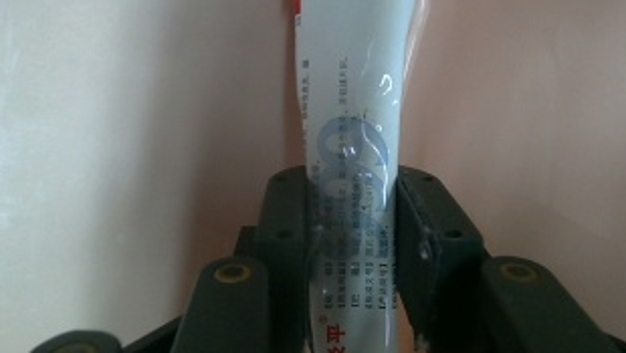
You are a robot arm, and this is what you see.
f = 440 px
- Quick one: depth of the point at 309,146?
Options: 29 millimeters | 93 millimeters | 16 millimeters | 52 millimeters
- 93 millimeters
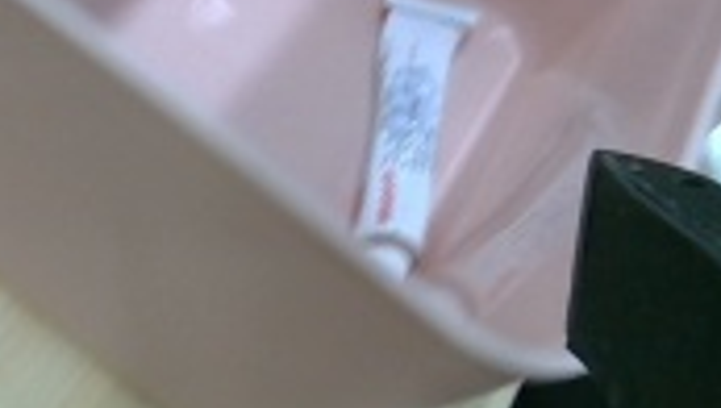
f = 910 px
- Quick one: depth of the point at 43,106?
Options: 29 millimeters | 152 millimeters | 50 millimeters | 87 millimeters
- 152 millimeters
